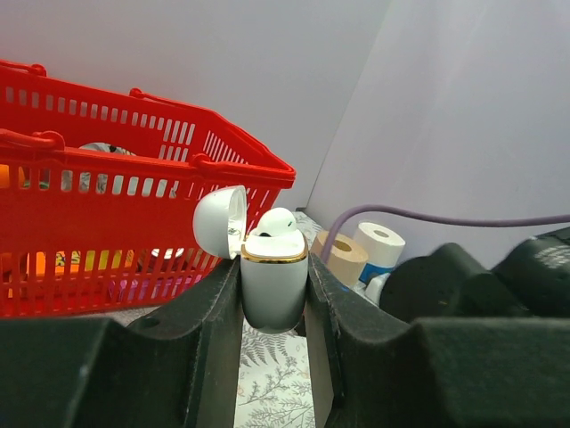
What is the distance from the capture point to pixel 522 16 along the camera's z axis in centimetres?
67.4

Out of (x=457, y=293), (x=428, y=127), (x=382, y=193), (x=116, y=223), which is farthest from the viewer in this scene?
(x=382, y=193)

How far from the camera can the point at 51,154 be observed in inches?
11.96

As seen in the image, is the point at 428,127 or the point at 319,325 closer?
the point at 319,325

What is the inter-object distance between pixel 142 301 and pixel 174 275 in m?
0.059

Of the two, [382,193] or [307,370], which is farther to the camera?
[382,193]

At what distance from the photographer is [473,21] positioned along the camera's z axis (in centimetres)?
73.7

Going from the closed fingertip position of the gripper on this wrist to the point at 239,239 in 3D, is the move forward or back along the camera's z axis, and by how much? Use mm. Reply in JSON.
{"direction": "back", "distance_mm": 21}

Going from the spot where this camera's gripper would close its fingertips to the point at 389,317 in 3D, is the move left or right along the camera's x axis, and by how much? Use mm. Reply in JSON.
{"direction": "right", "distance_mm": 27}

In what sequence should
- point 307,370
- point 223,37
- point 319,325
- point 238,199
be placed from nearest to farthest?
point 319,325 → point 238,199 → point 307,370 → point 223,37

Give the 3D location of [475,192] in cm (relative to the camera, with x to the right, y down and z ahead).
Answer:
(42.4, -5.4, 74.5)

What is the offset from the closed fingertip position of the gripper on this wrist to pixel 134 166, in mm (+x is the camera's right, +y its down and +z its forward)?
(-144, -69, 202)

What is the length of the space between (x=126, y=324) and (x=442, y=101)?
2.550 feet

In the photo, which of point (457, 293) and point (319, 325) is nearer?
point (319, 325)

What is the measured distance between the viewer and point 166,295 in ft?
1.650

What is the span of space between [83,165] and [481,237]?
2.444 ft

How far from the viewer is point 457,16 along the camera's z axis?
29.88 inches

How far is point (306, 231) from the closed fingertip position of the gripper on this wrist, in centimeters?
79.6

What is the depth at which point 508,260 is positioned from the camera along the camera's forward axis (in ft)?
0.837

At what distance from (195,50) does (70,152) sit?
43.4 cm

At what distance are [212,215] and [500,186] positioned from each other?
76.9 cm

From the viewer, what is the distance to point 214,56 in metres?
0.686

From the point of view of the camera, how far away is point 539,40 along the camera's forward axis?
2.151 ft

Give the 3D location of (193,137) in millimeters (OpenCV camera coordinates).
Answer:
(-165, -155, 684)

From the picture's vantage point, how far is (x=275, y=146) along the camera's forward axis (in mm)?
901

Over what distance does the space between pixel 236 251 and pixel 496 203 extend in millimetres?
754

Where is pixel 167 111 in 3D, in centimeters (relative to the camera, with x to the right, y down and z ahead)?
(-20.2, -19.5, 63.9)
